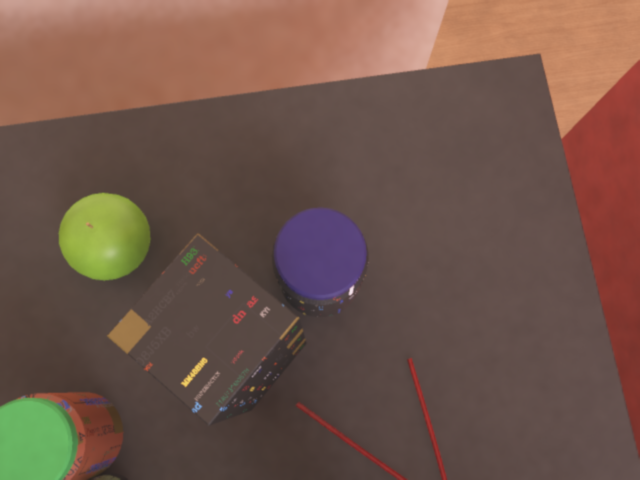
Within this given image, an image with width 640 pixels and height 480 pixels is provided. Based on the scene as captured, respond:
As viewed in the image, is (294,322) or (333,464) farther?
(333,464)

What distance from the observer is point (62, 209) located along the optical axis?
61.9 centimetres

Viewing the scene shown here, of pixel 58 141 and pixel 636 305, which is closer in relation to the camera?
pixel 58 141

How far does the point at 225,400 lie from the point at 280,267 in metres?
0.152

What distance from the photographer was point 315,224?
496 millimetres

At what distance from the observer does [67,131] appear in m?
0.637

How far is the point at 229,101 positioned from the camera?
0.644 meters

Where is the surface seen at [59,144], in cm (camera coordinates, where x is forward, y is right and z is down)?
(63.4, -25.6, -9.4)

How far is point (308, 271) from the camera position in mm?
488

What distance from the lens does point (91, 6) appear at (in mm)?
879

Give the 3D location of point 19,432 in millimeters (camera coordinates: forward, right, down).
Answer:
(458, -214, 137)

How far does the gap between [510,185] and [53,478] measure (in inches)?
18.33

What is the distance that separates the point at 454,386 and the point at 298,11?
2.059 feet

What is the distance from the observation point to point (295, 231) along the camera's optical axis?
0.495 meters

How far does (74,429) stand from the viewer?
468 millimetres

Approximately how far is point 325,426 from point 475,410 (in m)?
0.135

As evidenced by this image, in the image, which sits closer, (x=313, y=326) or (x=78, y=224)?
(x=78, y=224)

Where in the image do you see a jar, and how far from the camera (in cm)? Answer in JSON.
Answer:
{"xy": [320, 261], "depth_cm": 49.0}
